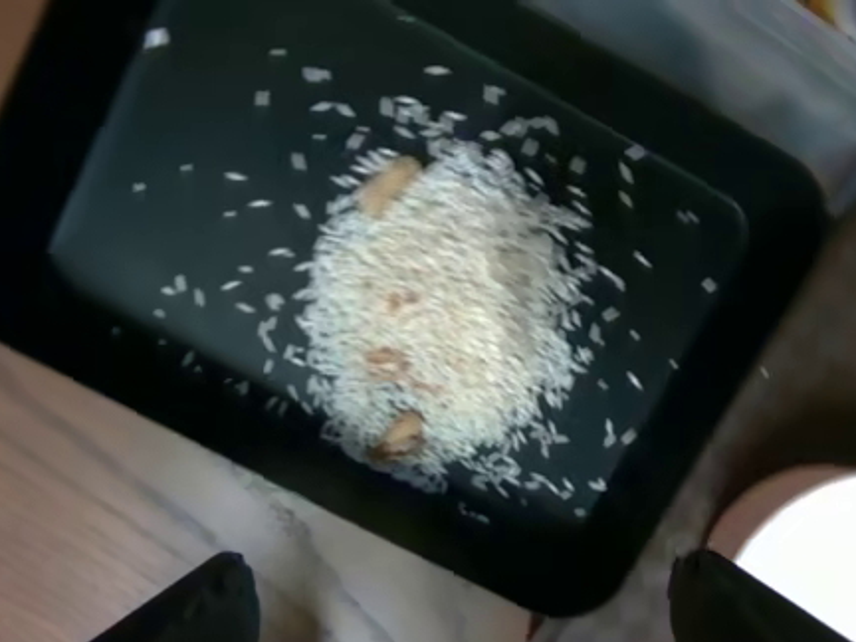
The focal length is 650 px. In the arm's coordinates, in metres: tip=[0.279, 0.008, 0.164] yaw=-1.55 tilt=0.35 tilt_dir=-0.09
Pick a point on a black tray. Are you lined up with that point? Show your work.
Black tray: pixel (68, 244)
Spot straight below the gripper: (439, 395)
Offset right in the picture ≈ -0.150 m
Offset up in the picture ≈ 0.060 m
Picture right, in the arm's axes = (cos(yaw), sin(yaw)) = (cos(-1.55), sin(-1.55)) = (0.021, -1.000)
Picture up, in the arm's axes = (-sin(yaw), cos(yaw)) = (1.000, 0.021)
Move = offset right × picture right + offset up × picture up = -0.150 × (0.021, -1.000) + 0.060 × (1.000, 0.021) = (0.057, 0.151) m
New position = tip + move = (0.279, 0.008) + (0.057, 0.151) = (0.336, 0.159) m
Distance to move = √(0.057² + 0.151²) = 0.161 m
Lined up (within 0.02 m)? 0.161 ≥ 0.02, so no
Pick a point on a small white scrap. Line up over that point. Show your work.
Small white scrap: pixel (157, 36)
Spot straight below the gripper: (439, 395)
Offset right in the picture ≈ -0.109 m
Offset up in the picture ≈ 0.140 m
Picture right, in the arm's axes = (cos(yaw), sin(yaw)) = (cos(-1.55), sin(-1.55)) = (0.021, -1.000)
Picture up, in the arm's axes = (-sin(yaw), cos(yaw)) = (1.000, 0.021)
Move = offset right × picture right + offset up × picture up = -0.109 × (0.021, -1.000) + 0.140 × (1.000, 0.021) = (0.138, 0.112) m
New position = tip + move = (0.279, 0.008) + (0.138, 0.112) = (0.417, 0.120) m
Distance to move = √(0.138² + 0.112²) = 0.178 m
Already lined up (within 0.02 m)? 0.178 ≥ 0.02, so no
